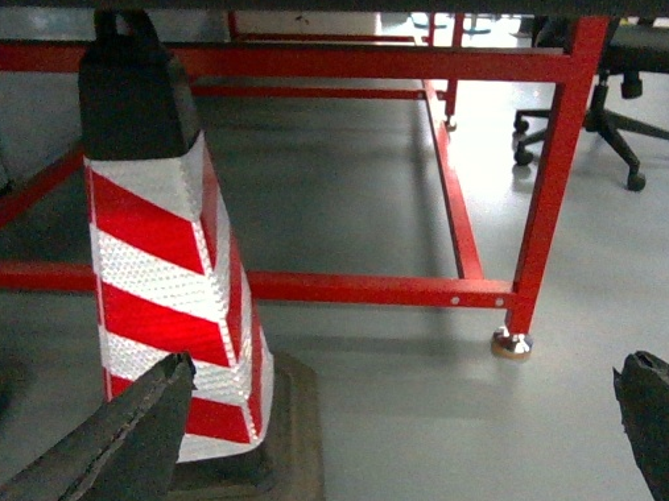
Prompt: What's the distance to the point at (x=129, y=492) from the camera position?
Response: 7.8 cm

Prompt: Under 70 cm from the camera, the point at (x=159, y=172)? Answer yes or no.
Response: Yes

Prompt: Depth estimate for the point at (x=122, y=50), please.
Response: 52.7 cm

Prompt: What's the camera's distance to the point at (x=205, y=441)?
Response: 70.8 cm

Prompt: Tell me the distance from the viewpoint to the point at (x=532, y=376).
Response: 98.4 cm

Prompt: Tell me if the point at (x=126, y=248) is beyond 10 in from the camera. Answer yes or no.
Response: Yes

